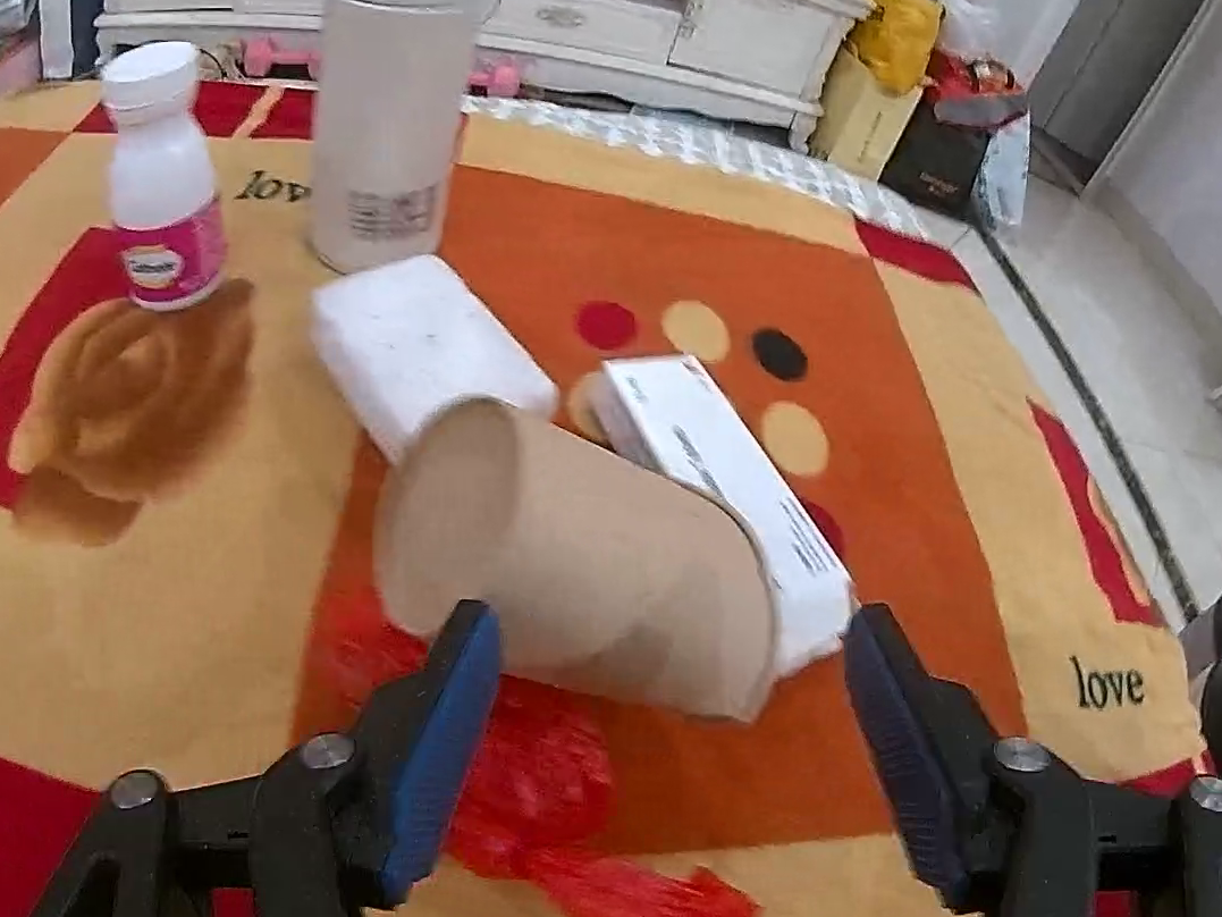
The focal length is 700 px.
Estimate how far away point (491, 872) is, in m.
0.148
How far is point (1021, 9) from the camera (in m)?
1.694
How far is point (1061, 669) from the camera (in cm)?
25.9
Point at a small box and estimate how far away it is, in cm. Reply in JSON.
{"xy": [665, 412], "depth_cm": 24.7}
